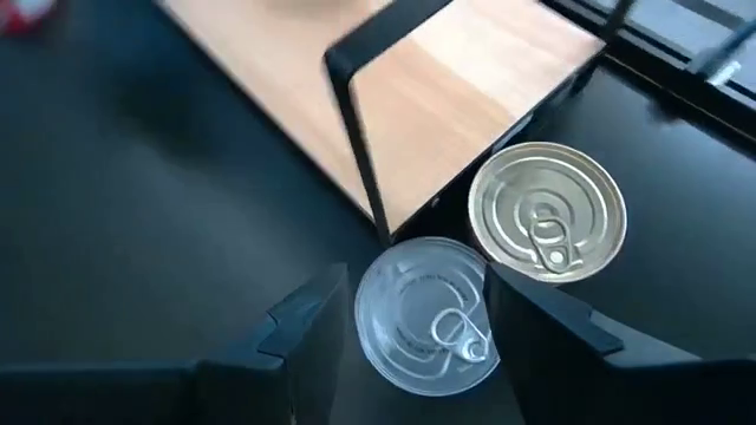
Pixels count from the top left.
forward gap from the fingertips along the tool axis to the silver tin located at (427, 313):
8.6cm
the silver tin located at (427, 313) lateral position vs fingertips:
Right: 1.2cm
